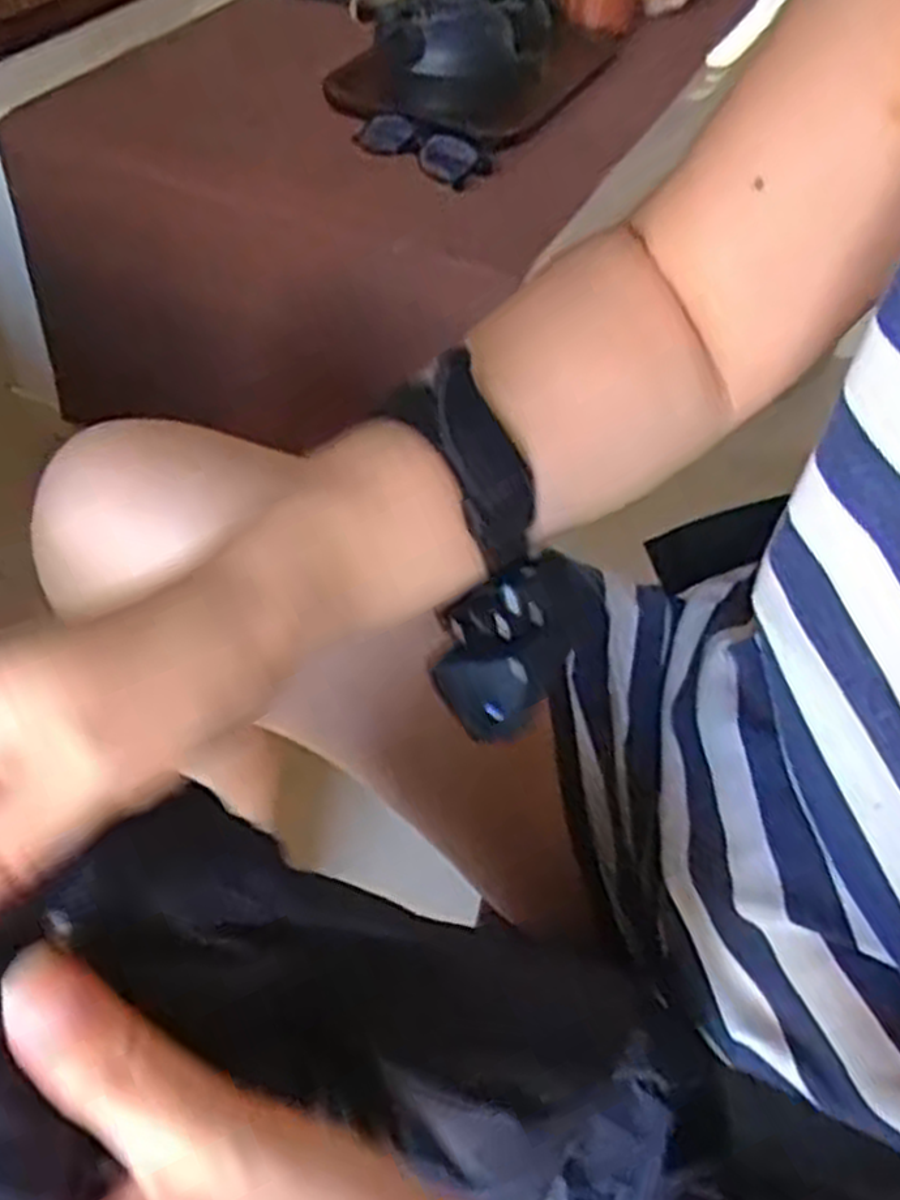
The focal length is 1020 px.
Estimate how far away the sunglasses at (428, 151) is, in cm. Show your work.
Edge pixels: (364, 122), (486, 176)
True size ≈ 11.2 cm
Apparent size = √((486 − 364)² + (176 − 122)²) = 133 px
Distance = focal length × true size / apparent size = 1020 × 11.2 / 133 = 85.9 cm
